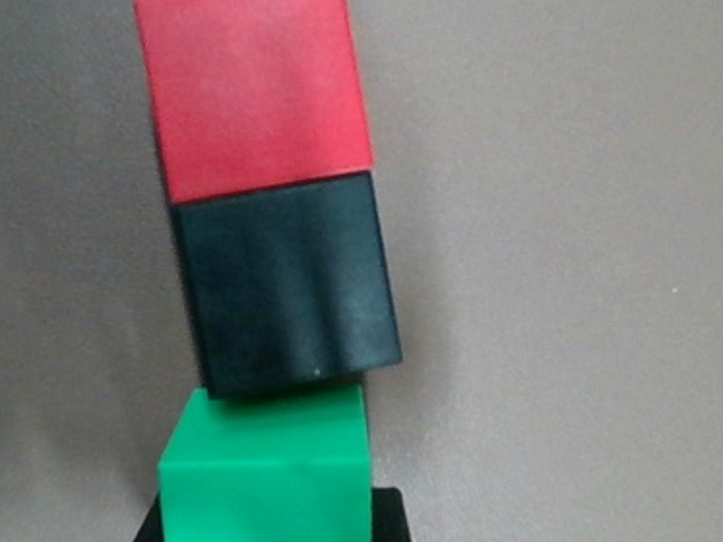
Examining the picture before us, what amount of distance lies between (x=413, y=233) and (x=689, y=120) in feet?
0.231

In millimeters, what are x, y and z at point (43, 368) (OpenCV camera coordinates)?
(-68, 21, 157)

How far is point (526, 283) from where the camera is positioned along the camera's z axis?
17.4 cm

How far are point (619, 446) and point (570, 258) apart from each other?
0.156 ft

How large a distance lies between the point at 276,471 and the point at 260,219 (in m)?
0.042

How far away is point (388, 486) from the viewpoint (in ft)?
0.570

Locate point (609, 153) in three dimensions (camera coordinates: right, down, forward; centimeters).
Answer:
(5.7, -2.7, 17.4)

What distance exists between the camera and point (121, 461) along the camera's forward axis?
162 millimetres

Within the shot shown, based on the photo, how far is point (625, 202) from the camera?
0.578 ft

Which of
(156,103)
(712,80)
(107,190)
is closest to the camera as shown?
(156,103)

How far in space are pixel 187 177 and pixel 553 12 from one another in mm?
97

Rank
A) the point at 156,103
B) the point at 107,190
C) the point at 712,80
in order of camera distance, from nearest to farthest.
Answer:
the point at 156,103
the point at 107,190
the point at 712,80

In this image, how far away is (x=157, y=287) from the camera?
16.0 centimetres

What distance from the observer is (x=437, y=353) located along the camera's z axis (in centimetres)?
17.2

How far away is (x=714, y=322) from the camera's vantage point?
183 millimetres

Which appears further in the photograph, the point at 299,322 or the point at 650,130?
the point at 650,130

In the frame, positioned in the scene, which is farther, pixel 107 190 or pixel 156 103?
pixel 107 190

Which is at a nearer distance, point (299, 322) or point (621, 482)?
point (299, 322)

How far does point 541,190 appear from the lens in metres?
0.172

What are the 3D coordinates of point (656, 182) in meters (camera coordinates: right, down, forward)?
(0.068, -0.021, 0.177)

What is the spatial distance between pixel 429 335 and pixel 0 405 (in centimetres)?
9.4

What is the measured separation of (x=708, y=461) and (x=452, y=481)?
65 millimetres

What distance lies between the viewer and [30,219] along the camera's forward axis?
6.06 inches
